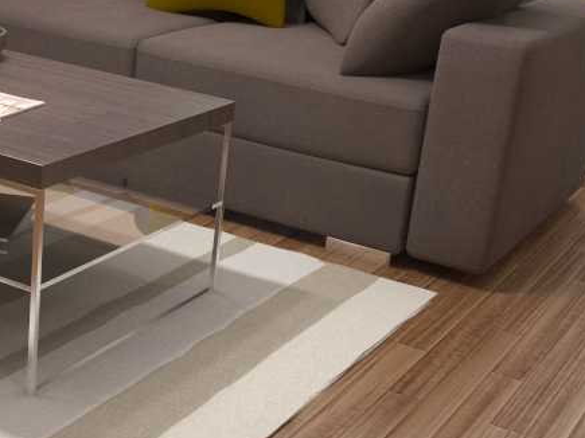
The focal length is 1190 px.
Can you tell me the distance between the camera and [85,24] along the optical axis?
408 centimetres

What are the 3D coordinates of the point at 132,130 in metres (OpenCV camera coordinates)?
(-0.38, -0.21, 2.83)

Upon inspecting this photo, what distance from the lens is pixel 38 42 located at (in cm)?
412

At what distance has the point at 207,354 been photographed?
3.00 metres

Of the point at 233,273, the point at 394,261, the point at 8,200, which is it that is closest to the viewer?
the point at 8,200

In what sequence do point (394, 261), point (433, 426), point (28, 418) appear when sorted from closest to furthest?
1. point (28, 418)
2. point (433, 426)
3. point (394, 261)

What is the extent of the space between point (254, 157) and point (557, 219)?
1249 mm

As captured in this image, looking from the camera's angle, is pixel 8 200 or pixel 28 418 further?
pixel 8 200

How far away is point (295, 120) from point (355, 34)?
1.04 feet

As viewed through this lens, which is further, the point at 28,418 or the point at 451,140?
the point at 451,140

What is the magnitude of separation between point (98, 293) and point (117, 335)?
0.89 ft

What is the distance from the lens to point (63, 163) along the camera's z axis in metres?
2.56

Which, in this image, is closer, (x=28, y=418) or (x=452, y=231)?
(x=28, y=418)

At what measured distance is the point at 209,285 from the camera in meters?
3.39

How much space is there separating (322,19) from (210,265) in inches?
44.4

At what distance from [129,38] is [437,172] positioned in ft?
3.75

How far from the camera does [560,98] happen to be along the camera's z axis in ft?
12.8

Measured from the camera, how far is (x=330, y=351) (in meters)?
3.11

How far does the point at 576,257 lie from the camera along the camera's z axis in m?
4.08

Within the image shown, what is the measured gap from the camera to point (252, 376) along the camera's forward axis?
114 inches

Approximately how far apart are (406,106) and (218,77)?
0.63m

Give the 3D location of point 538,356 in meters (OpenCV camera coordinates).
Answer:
(0.66, 0.37, 3.27)

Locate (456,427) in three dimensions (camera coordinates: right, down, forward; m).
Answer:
(0.38, 0.49, 2.81)
